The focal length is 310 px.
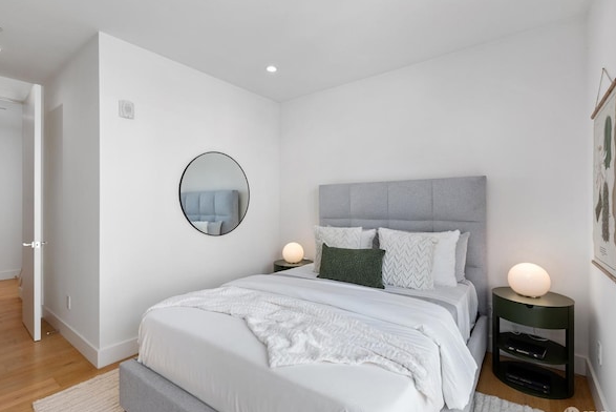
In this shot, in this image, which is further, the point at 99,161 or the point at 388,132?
the point at 388,132

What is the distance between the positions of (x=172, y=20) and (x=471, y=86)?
257cm

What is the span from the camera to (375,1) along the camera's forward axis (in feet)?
7.05

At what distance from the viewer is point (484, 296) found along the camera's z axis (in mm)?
2704

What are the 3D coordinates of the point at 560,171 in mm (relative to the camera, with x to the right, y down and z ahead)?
(1936, -264, 2439)

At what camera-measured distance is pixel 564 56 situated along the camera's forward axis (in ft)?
7.93

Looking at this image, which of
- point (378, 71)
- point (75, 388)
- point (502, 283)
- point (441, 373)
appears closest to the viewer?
point (441, 373)

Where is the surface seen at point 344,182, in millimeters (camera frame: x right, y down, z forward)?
(420, -276, 3606)

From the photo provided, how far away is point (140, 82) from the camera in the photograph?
2.70m

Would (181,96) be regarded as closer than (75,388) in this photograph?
No

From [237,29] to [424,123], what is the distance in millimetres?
1911

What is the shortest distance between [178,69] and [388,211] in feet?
8.29

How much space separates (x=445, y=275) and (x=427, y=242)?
0.30m

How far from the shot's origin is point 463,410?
160 cm

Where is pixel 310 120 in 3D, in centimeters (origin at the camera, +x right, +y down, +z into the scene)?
(2, -109, 392)

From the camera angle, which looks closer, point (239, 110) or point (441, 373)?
point (441, 373)

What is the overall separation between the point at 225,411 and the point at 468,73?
313cm

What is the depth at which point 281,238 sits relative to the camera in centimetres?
423

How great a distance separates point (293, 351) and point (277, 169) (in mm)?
3086

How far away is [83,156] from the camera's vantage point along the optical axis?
8.74 ft

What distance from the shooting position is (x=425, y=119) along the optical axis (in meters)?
3.05

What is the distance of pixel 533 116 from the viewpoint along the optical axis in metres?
2.54

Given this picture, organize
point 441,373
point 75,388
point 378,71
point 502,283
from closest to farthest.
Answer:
point 441,373 → point 75,388 → point 502,283 → point 378,71
